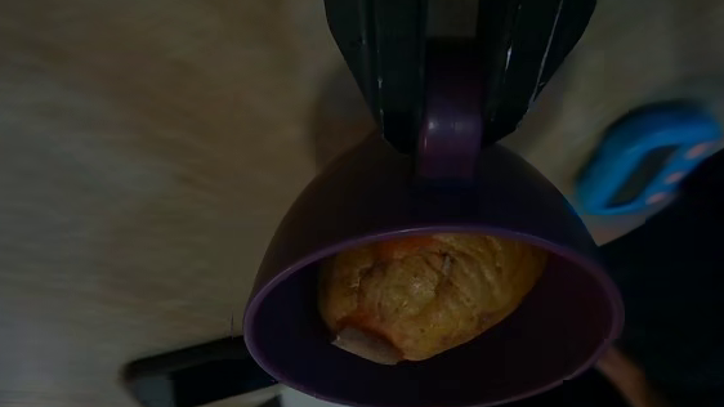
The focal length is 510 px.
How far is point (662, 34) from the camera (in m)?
0.200
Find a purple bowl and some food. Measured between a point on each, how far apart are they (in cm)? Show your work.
Purple bowl: at (293, 349), depth: about 16.6 cm
Food: at (407, 298), depth: about 14.4 cm
Gap across the image: about 4.3 cm
Depth gap = 16.6 - 14.4 = 2.2 cm
Straight-line distance = sqrt(gap across the image^2 + depth gap^2) = sqrt(4.3^2 + 2.2^2) = 4.8 cm
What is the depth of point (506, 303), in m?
0.147
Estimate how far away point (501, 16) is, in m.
0.072
